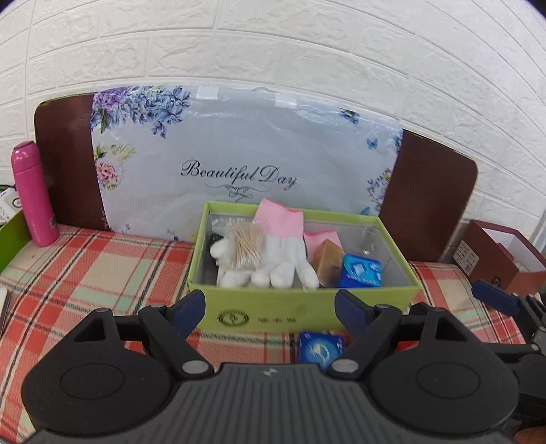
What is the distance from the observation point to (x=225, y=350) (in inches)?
10.61

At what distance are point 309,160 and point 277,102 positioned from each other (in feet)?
0.32

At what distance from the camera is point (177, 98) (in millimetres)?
306

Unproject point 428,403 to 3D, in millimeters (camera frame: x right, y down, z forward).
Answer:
(36, 39, 39)

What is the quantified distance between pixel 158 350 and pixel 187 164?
1.078 ft

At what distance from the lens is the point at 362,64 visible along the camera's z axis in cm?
30.1

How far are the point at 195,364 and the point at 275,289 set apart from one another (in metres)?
0.19

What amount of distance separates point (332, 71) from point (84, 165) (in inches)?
17.02

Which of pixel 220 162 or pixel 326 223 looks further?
pixel 326 223

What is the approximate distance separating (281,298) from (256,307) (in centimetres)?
3.0

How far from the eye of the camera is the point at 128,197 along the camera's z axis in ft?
1.23

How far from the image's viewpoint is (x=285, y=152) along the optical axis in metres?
0.36

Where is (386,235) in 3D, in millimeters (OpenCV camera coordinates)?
(180, 6, 362)

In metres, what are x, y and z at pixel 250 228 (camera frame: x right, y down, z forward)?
(-0.024, -0.004, 0.329)

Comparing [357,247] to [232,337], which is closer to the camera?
[232,337]

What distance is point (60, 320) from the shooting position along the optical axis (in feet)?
0.78

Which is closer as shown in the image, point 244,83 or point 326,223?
point 244,83

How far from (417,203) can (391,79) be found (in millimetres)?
221

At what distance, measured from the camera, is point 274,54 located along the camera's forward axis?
0.30 m

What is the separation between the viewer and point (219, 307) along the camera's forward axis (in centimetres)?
25.9

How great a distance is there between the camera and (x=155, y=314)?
86 mm
